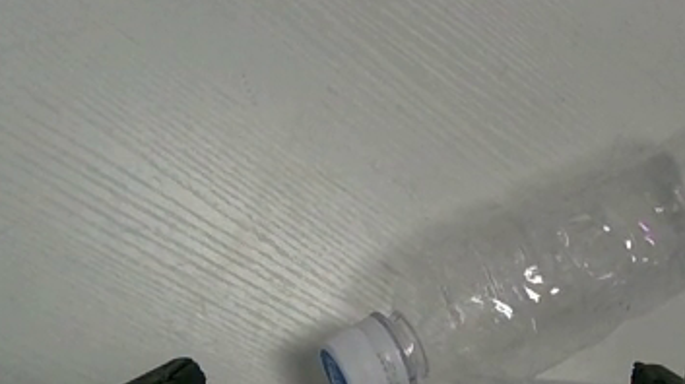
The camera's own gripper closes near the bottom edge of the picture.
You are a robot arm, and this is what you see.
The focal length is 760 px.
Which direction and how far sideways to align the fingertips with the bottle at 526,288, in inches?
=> 1.4 right
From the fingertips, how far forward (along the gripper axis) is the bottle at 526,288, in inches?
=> 3.7
